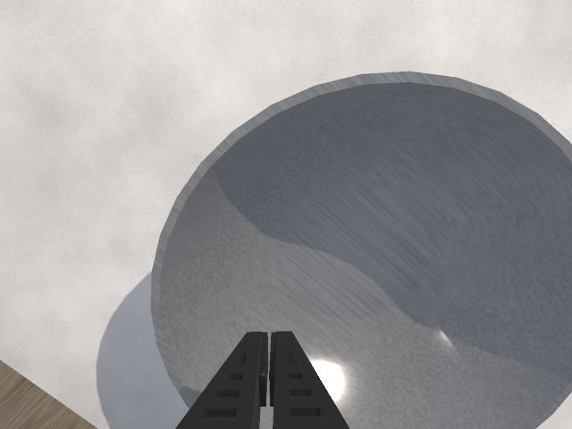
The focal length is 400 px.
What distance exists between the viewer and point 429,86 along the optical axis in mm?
119

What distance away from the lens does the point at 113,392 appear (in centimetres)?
21.5

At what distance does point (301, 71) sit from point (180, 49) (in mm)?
51

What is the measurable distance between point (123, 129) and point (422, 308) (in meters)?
0.16

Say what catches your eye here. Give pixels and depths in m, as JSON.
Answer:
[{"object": "bowl", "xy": [382, 253], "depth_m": 0.188}]

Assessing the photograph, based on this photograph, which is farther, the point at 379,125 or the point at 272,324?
the point at 272,324

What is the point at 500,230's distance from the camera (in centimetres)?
16.8

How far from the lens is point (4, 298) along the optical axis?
7.82 inches

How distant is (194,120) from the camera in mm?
174

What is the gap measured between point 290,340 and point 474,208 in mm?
109

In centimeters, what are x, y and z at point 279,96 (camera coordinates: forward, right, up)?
(17.2, -0.3, 5.1)

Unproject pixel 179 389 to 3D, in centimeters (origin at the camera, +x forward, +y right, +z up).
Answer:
(14.8, -4.0, -6.5)

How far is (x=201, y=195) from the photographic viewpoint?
0.14m

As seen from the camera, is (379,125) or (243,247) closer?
(379,125)

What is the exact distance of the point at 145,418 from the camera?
0.723ft

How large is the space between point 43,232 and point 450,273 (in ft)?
0.63

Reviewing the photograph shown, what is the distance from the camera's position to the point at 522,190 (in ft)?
0.49
